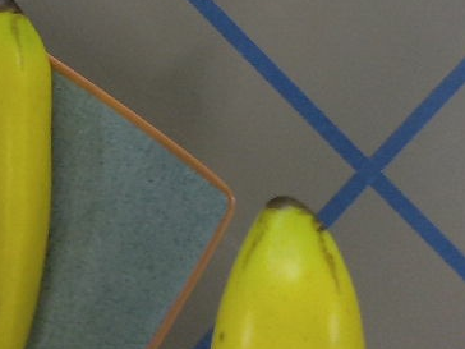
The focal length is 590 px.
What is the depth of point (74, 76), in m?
0.270
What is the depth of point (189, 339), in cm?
30.5
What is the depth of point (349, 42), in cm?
33.6
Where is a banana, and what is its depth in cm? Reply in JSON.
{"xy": [286, 336], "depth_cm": 13.7}
